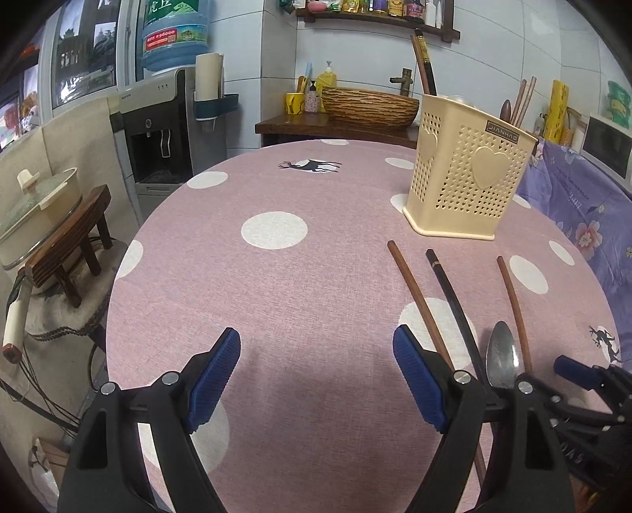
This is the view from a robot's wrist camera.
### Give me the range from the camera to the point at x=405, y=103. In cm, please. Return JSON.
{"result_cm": 65.7}

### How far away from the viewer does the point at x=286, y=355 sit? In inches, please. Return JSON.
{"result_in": 5.9}

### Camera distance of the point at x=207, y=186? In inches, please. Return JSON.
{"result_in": 13.0}

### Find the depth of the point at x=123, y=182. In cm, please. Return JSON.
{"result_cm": 69.8}

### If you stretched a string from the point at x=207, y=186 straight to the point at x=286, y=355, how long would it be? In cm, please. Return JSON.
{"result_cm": 29.5}

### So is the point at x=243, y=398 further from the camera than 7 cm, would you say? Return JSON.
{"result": true}

